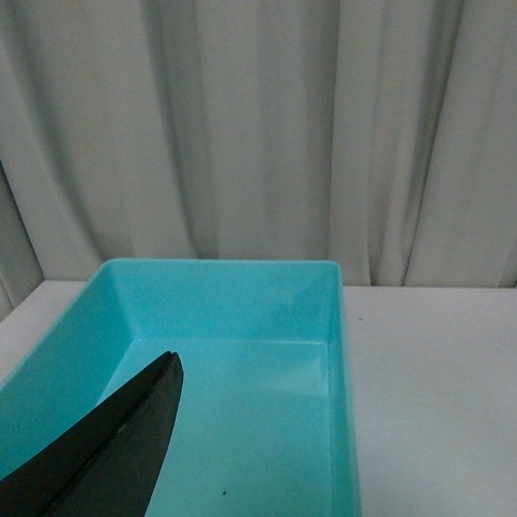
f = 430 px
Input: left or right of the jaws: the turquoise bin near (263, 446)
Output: left
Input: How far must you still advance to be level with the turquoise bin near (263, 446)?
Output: 16.3cm
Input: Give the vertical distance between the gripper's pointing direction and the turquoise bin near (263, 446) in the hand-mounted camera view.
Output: down: 25.0cm
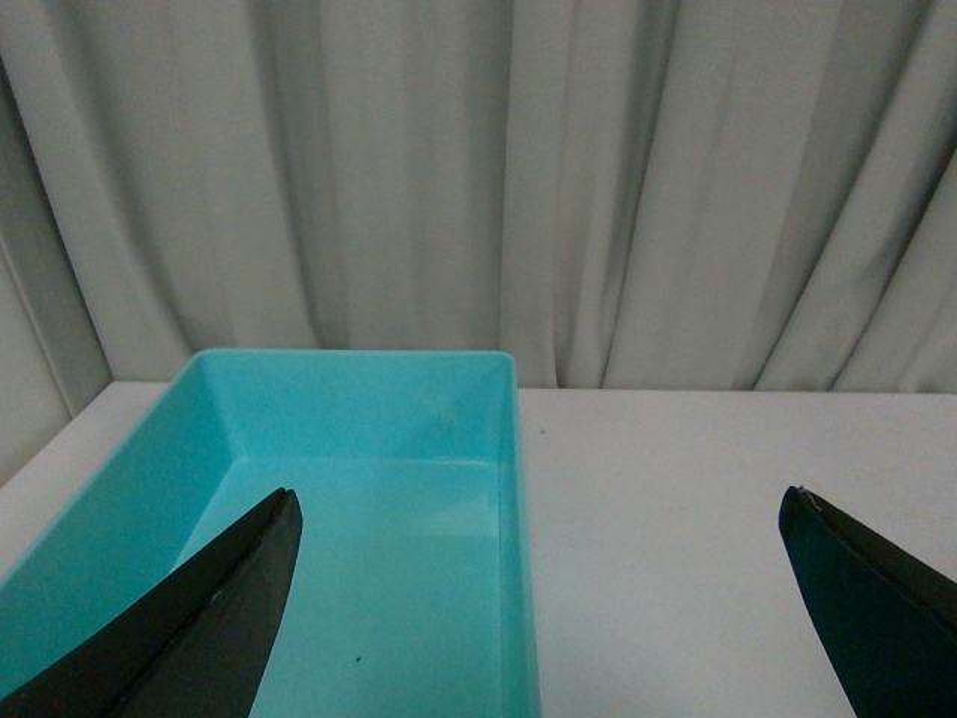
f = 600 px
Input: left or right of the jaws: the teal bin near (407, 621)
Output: left
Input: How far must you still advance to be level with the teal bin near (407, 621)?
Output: 15.9cm
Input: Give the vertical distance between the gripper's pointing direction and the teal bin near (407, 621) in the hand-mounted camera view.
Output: down: 24.6cm
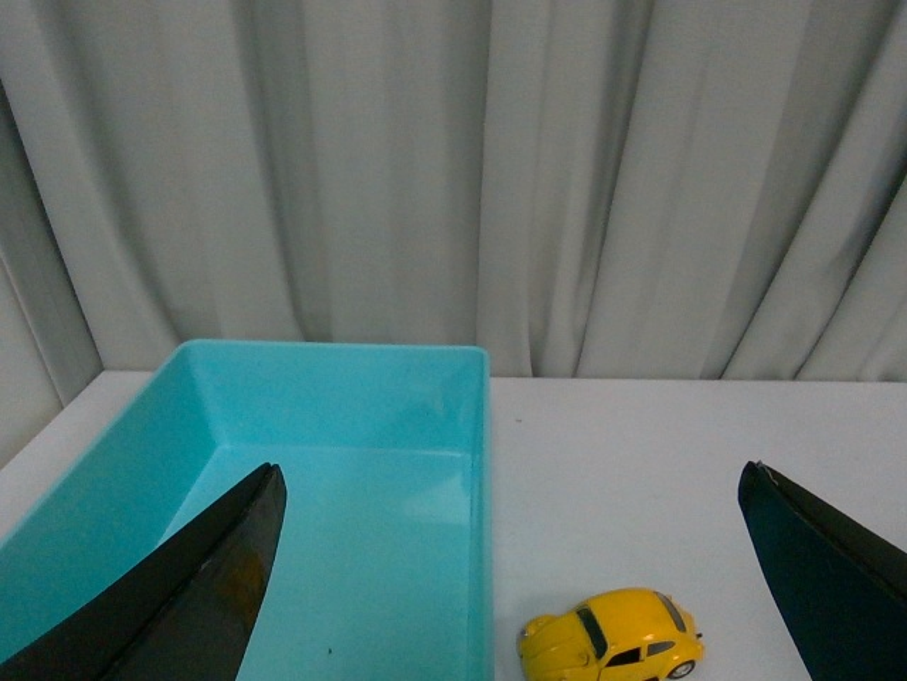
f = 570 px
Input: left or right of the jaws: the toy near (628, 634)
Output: right
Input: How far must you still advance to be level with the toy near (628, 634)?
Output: 10.5cm
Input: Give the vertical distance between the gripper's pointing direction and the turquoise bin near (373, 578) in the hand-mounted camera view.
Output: down: 25.1cm
